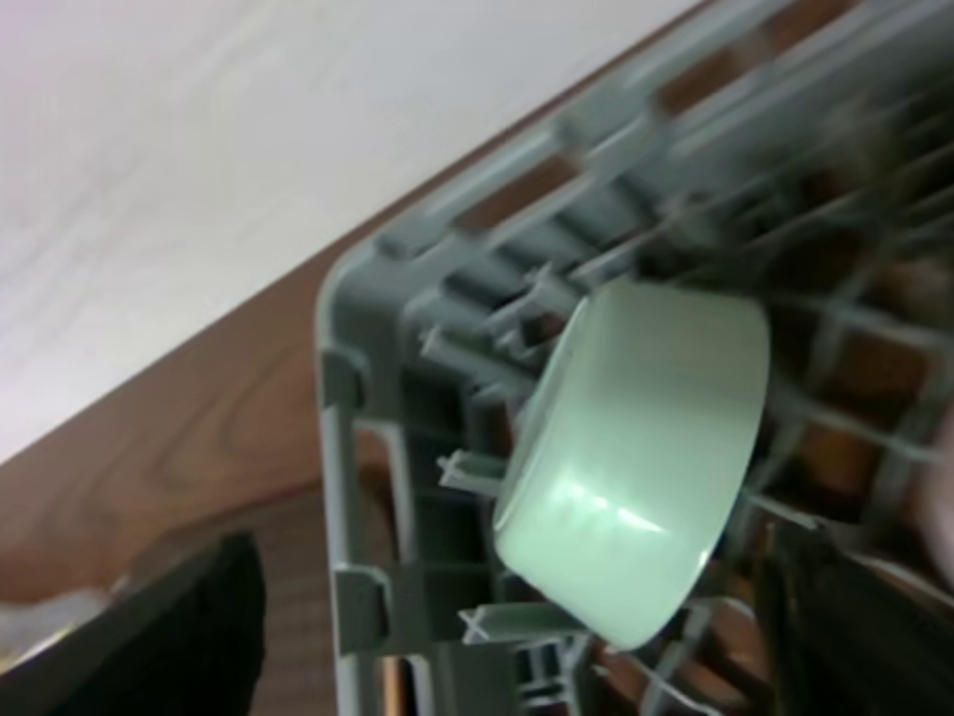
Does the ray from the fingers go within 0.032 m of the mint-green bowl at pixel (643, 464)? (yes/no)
No

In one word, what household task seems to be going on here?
Dishwashing

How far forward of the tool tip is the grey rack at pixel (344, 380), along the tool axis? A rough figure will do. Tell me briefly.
Approx. 0.19 m.

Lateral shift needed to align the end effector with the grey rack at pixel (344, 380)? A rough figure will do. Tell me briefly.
Best guess: 0.07 m left.

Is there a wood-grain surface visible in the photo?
Yes, a brown wood-grain surface is visible.

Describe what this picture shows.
A pale green bowl or cup sits tilted in a grey plastic dish rack on a brown wood-grain surface, with dark gripper fingers at the lower edges of the view.

